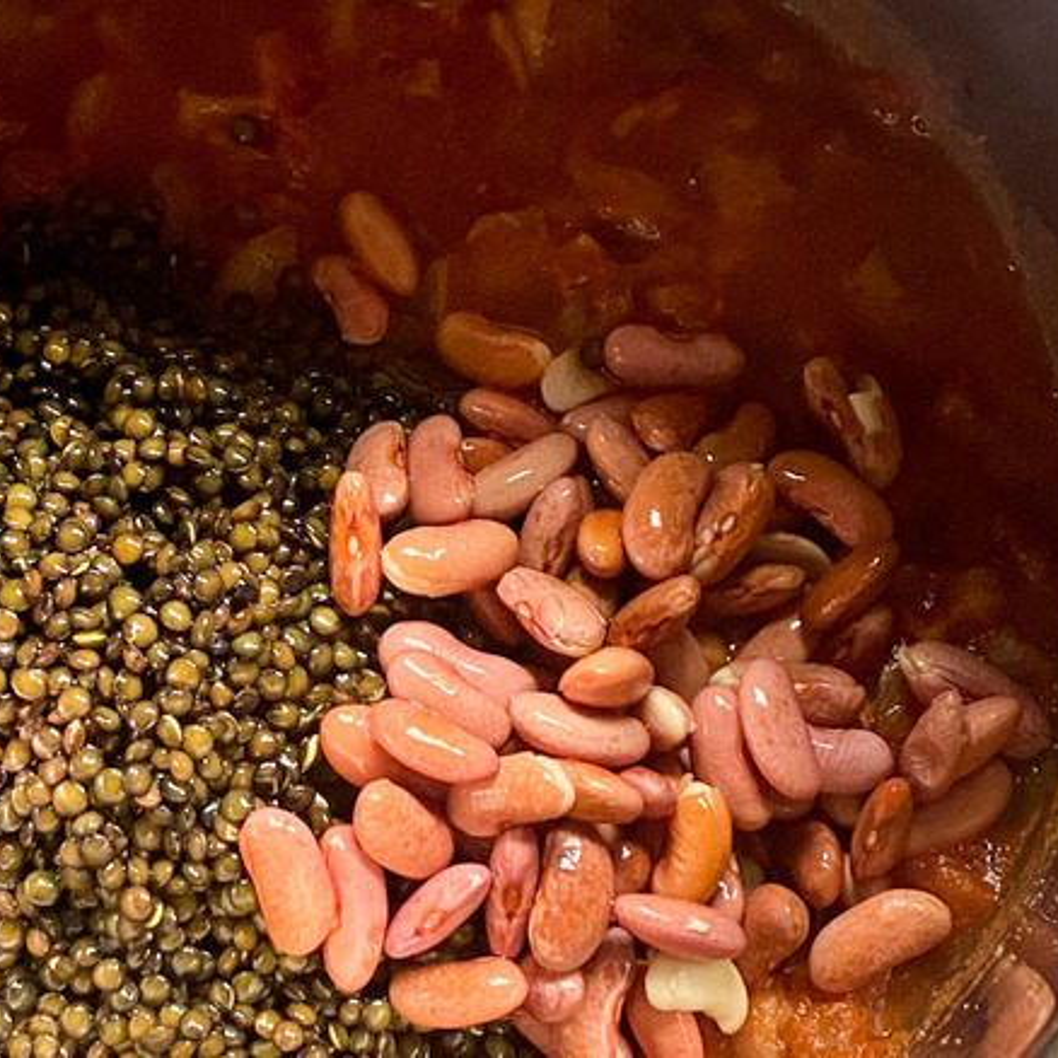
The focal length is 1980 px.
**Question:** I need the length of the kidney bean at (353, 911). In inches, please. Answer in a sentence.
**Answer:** End to end, the kidney bean at (353, 911) spans about 0.7 in.

